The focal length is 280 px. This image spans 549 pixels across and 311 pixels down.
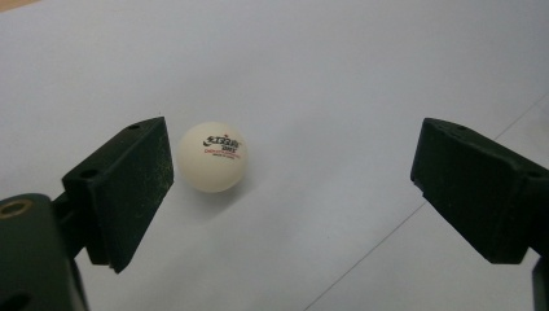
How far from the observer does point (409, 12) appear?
264 mm

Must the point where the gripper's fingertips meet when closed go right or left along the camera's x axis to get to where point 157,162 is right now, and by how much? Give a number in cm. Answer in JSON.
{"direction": "left", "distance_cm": 4.1}

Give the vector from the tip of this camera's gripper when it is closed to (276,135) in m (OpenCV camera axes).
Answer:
(-0.003, -0.009, 0.085)

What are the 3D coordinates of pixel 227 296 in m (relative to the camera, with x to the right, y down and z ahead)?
(-0.025, 0.074, 0.148)

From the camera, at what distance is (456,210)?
8.0 cm

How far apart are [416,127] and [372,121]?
0.034 metres

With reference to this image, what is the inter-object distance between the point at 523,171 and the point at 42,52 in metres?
0.279

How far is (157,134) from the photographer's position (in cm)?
8.7

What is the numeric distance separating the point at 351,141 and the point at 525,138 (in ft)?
0.461

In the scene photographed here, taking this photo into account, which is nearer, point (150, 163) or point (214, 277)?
point (150, 163)

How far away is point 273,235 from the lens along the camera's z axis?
0.164 m

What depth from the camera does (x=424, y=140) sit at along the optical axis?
0.303ft

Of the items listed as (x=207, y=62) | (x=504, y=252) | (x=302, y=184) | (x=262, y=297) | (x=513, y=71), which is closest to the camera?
(x=504, y=252)

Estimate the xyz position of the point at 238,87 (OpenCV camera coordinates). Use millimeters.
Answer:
(-26, -50, 207)

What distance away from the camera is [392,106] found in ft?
0.700

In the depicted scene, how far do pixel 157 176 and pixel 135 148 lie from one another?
0.57 inches

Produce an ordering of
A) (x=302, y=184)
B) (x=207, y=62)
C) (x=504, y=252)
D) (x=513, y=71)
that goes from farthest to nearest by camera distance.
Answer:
(x=513, y=71)
(x=207, y=62)
(x=302, y=184)
(x=504, y=252)

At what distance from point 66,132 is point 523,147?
0.323 m

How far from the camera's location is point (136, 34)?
0.724 feet

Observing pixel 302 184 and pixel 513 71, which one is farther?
pixel 513 71

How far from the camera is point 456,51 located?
24.8 cm

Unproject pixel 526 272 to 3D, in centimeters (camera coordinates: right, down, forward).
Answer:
(15.3, 7.1, 17.0)

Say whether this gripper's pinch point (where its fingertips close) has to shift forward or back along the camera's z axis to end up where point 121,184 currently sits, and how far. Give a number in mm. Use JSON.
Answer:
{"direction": "back", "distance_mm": 39}

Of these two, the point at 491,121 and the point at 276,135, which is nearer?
the point at 276,135

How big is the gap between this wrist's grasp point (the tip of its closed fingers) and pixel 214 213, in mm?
81

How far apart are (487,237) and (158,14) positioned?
260mm

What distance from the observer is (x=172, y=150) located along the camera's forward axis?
0.594ft
